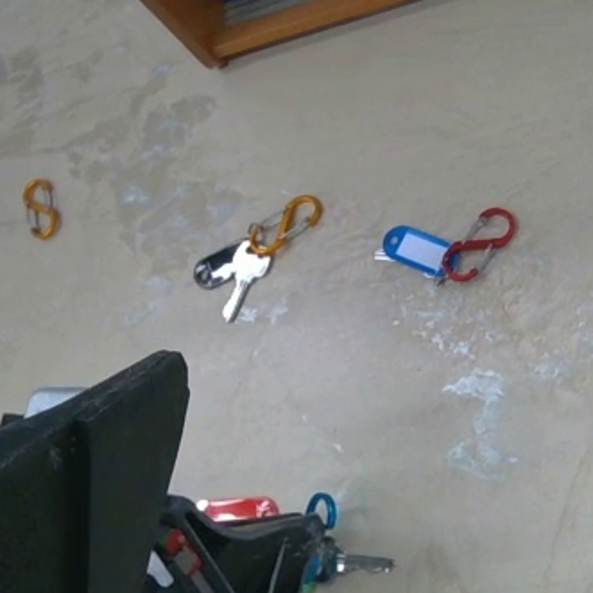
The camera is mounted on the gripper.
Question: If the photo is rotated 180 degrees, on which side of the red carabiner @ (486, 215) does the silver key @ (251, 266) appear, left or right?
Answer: right

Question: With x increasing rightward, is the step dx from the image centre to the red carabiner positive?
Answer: yes

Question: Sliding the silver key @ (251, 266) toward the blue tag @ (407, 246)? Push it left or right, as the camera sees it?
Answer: right

